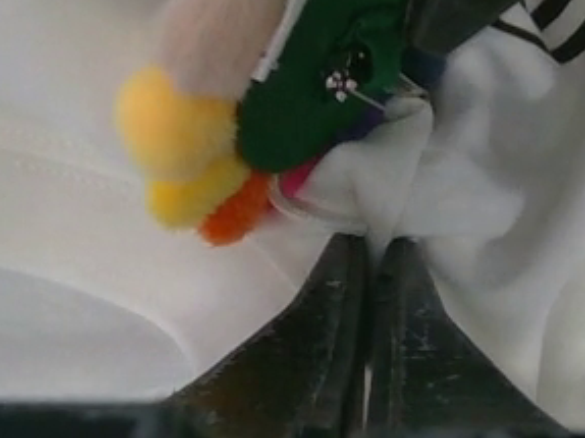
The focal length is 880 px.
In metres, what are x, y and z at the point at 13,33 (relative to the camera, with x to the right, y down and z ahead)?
(-0.049, -0.033, 0.162)

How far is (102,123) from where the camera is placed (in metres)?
0.165

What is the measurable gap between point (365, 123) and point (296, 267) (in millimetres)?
43

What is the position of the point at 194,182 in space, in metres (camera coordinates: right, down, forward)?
(-0.013, -0.005, 0.126)

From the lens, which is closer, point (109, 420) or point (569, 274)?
point (109, 420)

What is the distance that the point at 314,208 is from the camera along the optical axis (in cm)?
14.3

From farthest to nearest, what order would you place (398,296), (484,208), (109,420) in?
1. (484,208)
2. (398,296)
3. (109,420)

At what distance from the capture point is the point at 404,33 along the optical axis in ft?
0.444

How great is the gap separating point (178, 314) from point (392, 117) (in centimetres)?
6.1

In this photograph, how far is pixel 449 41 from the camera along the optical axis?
14.1 cm

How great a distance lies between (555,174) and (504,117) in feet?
0.048

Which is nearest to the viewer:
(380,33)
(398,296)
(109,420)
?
(109,420)

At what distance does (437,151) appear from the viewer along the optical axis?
15.6cm

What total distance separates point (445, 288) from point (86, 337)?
68 millimetres

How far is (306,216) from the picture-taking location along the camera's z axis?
0.145 m

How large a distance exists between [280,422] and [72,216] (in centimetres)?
10.3

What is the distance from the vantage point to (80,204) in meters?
0.169

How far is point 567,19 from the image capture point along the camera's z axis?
16.7 cm

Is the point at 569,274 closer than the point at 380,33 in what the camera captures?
No

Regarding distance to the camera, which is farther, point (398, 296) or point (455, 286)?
point (455, 286)

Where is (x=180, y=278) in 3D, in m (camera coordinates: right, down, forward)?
(-0.021, 0.011, 0.174)

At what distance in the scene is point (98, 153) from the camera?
0.166 m
